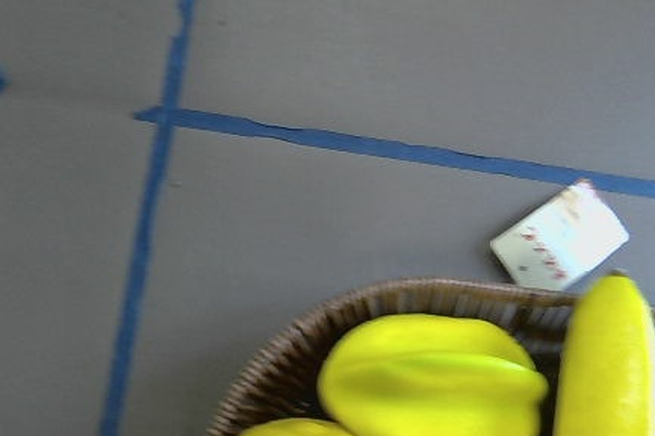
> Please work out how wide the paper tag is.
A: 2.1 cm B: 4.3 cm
B
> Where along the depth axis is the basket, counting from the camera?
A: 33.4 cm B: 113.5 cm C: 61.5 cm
A
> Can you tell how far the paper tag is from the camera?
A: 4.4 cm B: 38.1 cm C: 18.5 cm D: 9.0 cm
B
